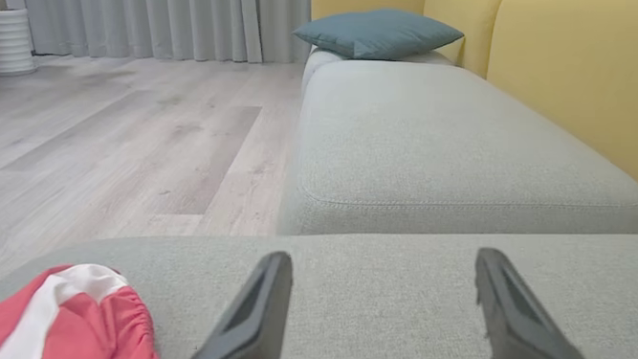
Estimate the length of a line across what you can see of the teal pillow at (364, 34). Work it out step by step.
Physical size ≈ 65.5 cm
Endpoints: (294, 34), (462, 34)
Apparent size = 462 - 294 = 168 px
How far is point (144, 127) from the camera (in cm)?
195.8
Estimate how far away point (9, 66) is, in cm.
267.3
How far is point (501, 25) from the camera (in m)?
1.480
